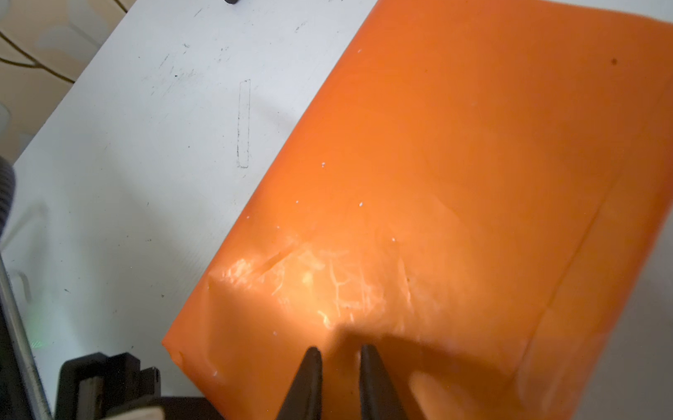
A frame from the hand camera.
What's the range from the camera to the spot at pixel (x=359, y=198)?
10.8 cm
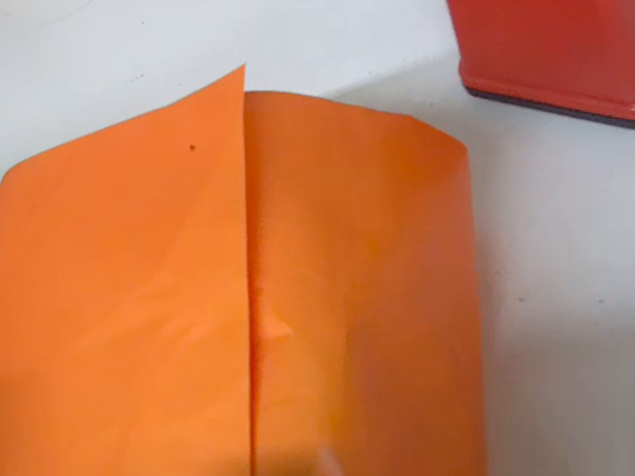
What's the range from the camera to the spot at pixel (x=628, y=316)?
17.2 cm
